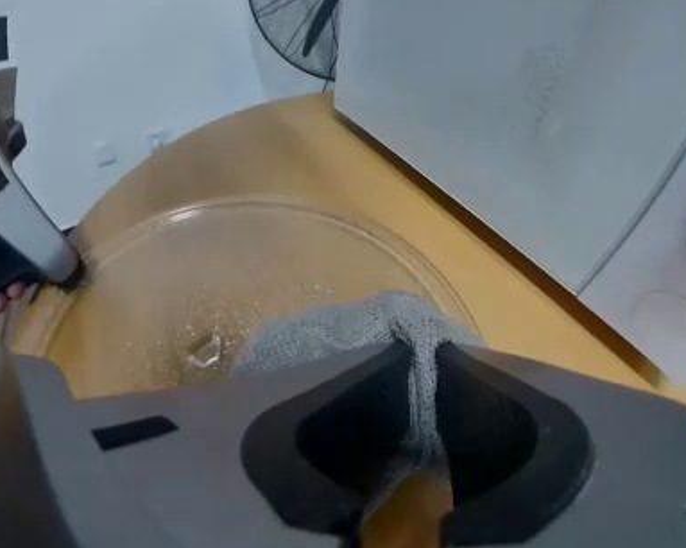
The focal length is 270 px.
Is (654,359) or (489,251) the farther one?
(489,251)

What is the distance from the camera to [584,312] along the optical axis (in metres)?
0.14

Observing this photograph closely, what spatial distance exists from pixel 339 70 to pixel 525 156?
0.27 meters

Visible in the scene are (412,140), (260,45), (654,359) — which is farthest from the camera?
(260,45)

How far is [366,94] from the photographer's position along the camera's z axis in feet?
0.82

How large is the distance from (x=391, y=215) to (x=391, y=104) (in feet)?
0.37

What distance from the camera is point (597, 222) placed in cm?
10.2

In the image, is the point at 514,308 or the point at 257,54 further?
the point at 257,54

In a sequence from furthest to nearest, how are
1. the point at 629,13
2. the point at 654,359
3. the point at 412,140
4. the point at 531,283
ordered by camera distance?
the point at 412,140 → the point at 531,283 → the point at 654,359 → the point at 629,13

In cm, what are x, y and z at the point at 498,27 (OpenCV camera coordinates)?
(8.5, -14.6, 10.0)

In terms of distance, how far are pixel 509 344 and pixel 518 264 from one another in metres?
0.07

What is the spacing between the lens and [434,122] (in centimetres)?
18.2

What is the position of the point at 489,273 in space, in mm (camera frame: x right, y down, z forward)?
(101, 3, 172)

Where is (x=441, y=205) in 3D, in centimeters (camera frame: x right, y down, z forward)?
(8.4, -5.9, 21.8)

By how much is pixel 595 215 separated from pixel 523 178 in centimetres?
5.0

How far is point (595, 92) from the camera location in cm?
7.3

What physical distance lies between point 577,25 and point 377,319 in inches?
7.03

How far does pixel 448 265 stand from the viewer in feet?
0.58

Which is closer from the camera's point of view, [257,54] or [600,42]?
[600,42]

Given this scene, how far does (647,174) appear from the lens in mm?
68

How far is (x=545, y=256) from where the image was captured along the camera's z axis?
0.464 ft

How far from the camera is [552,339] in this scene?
0.449 feet

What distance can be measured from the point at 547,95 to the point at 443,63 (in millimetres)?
89
